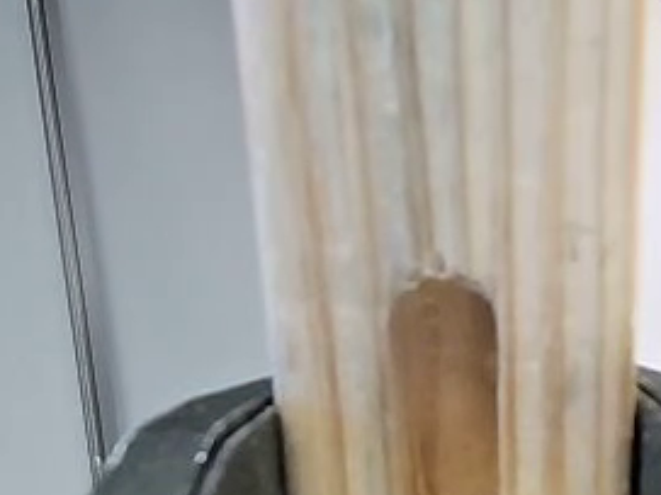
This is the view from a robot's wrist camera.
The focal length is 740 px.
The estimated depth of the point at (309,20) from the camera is 8 centimeters.
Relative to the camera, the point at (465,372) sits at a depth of 8 centimeters.
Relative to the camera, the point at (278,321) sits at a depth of 8 centimeters.
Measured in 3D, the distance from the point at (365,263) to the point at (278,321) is 1 centimeter.
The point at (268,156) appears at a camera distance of 8 centimeters.
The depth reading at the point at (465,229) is 8 centimeters.
